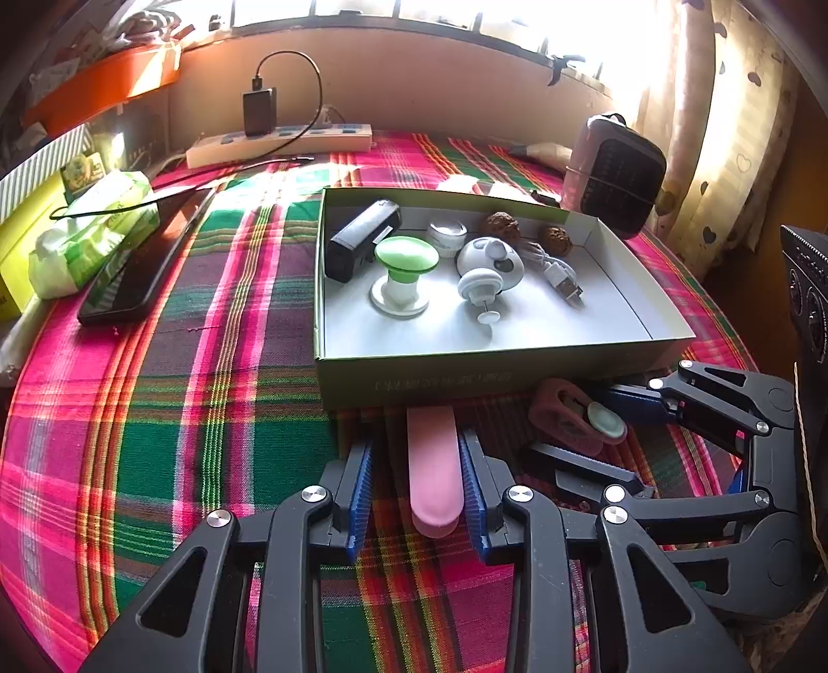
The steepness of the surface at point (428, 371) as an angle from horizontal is 90 deg.
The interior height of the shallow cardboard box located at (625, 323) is 36 millimetres.
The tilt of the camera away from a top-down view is 41 deg.
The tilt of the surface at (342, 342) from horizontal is 3 deg.
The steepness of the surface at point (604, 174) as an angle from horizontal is 84 deg.
